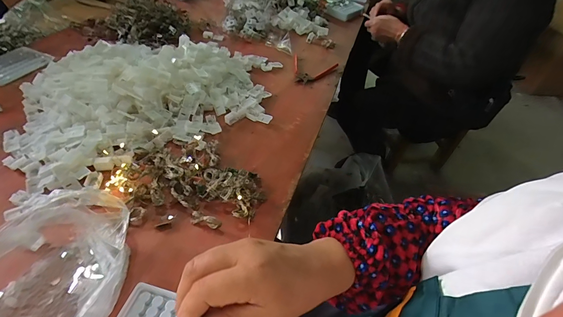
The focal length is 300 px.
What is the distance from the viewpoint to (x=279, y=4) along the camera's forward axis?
91.0 centimetres

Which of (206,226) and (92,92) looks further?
(92,92)

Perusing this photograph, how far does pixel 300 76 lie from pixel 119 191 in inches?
18.58

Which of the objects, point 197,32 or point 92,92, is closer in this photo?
point 92,92

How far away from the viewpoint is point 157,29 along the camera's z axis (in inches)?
30.27

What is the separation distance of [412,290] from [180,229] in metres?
0.296

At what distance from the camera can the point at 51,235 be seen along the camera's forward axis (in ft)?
1.249

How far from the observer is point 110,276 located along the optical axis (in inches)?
12.90

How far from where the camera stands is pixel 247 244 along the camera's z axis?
24.0 centimetres

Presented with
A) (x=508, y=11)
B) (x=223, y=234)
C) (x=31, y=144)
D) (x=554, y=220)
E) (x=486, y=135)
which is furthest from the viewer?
(x=486, y=135)

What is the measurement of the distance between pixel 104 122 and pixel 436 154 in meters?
1.240

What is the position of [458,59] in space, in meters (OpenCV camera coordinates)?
(0.474, -0.265, 0.806)

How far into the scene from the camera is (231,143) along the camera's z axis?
0.548m

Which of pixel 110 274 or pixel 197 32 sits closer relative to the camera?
pixel 110 274

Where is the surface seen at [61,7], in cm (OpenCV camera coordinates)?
(-128.0, -87.5, 175.2)

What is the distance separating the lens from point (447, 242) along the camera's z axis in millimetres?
289

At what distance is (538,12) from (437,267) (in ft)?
2.978

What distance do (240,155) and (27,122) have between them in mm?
362

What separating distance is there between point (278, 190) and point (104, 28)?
0.642 meters

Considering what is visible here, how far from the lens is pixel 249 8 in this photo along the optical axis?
2.758ft

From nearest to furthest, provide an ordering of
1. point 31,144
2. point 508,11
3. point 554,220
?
1. point 554,220
2. point 31,144
3. point 508,11

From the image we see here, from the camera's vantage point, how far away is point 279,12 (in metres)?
0.885

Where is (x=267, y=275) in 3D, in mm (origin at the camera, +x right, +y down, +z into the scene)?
(-10, 86, 222)
